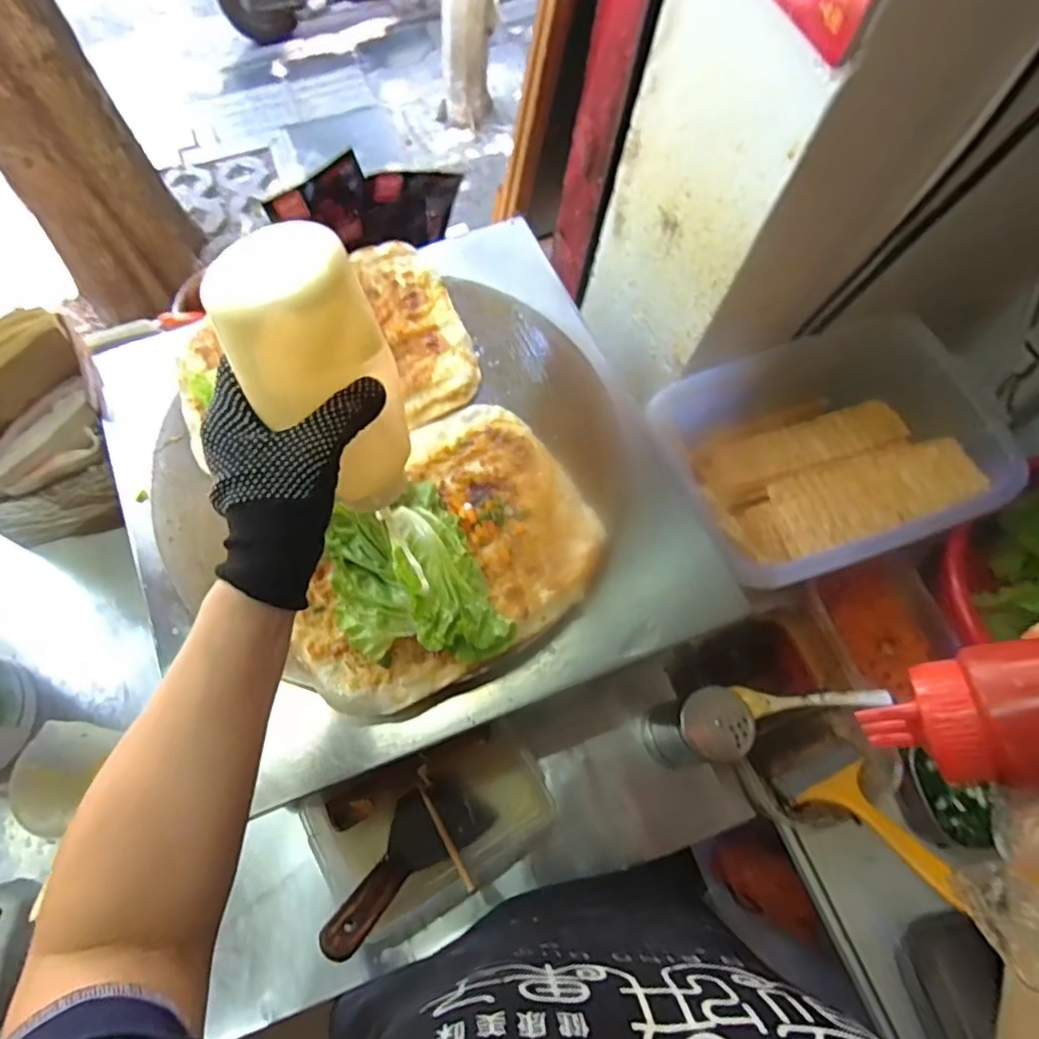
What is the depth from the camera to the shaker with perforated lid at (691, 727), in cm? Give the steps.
Edge pixels: (641, 727), (756, 727)
Physical size parallel to the image plane: about 10.9 cm
Size in the image = 756 - 641 = 115 px
Focal length: about 620 px
Depth = focal length * physical size / size in the image = 620 * 10.9 / 115 = 58.8 cm
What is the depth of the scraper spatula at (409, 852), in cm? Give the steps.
Edge pixels: (447, 776), (337, 963)
Physical size parallel to the image plane: about 19.4 cm
Size in the image = sqrt((447 - 337)^2 + (963 - 776)^2) = 217 px
Depth = focal length * physical size / size in the image = 620 * 19.4 / 217 = 55.4 cm
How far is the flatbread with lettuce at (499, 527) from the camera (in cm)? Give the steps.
Edge pixels: (299, 664), (562, 464)
Physical size parallel to the image plane: about 25.2 cm
Size in the image = sqrt((562 - 299)^2 + (664 - 464)^2) = 330 px
Depth = focal length * physical size / size in the image = 620 * 25.2 / 330 = 47.3 cm
